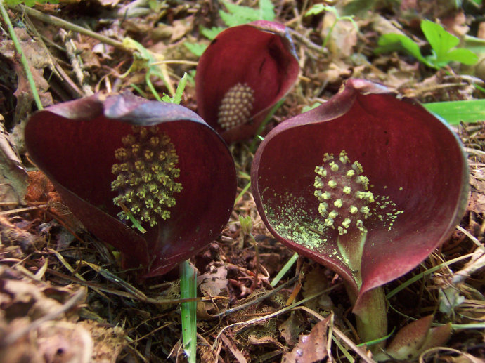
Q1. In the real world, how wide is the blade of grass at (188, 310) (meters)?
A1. 0.004m

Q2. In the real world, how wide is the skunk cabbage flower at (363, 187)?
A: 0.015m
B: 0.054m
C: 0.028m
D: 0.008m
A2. B

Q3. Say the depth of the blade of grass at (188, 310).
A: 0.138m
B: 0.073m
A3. A

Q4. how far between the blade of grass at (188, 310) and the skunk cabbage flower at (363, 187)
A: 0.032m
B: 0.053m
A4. B

